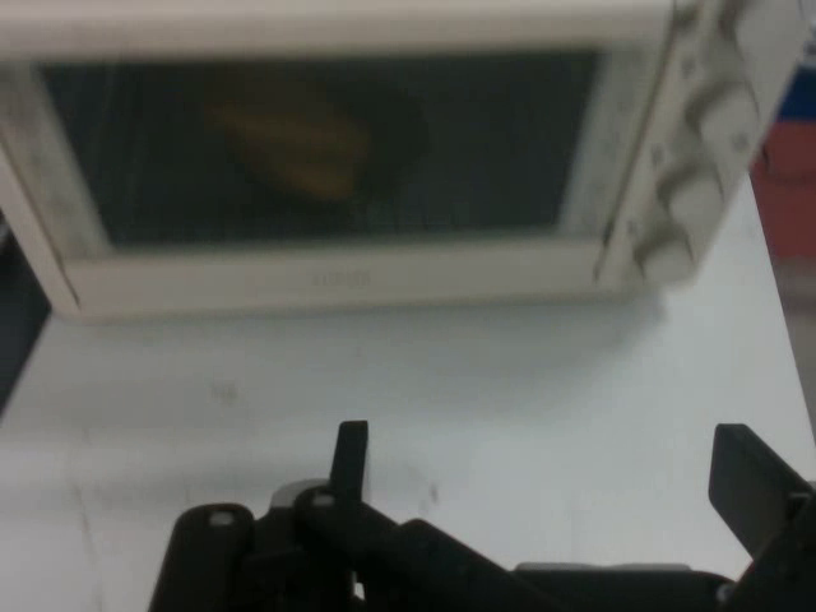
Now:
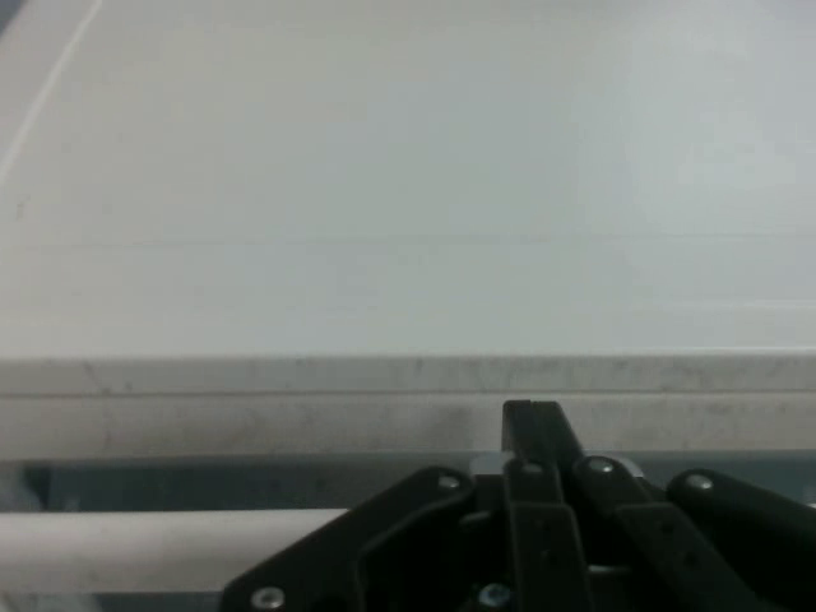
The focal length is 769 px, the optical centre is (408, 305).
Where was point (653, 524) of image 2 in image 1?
on the gripper
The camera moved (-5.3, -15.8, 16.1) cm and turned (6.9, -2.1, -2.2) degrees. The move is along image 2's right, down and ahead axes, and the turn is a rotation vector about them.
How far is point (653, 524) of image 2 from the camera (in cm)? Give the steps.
In image 1: it moves with the camera, so can't triangulate
Estimated depth ≈ 11.4 cm
